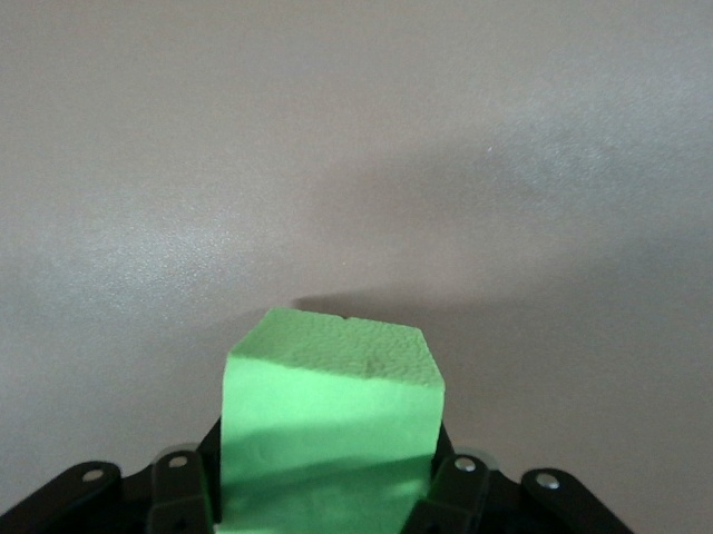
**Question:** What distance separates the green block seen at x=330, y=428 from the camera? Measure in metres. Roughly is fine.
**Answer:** 0.12 m.

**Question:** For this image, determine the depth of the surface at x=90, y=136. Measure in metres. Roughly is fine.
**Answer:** 0.18 m.

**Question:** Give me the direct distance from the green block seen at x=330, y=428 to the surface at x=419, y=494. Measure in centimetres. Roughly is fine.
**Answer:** 3 cm.

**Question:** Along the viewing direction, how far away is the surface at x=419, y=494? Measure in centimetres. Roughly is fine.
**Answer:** 12 cm.

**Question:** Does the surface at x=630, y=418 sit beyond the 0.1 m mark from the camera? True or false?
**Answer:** True.

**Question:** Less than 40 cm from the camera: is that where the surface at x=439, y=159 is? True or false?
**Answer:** True.

